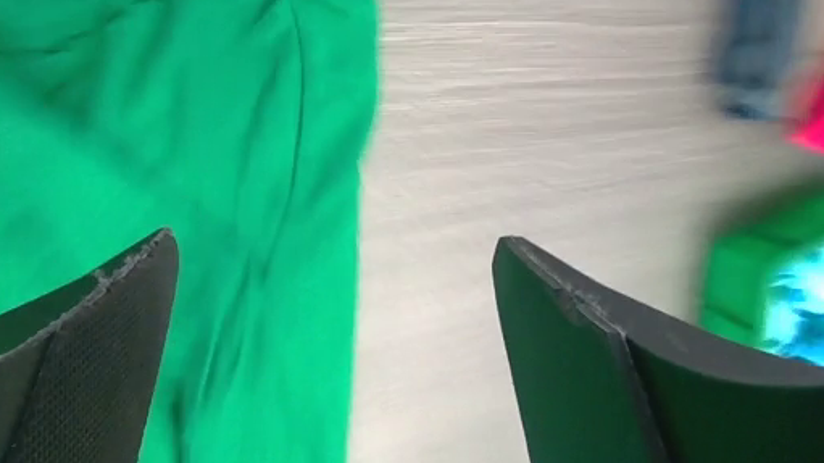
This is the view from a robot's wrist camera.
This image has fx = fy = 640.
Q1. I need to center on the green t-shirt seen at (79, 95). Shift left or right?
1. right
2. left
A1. 2

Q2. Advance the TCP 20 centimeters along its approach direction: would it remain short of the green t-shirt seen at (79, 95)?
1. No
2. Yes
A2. 1

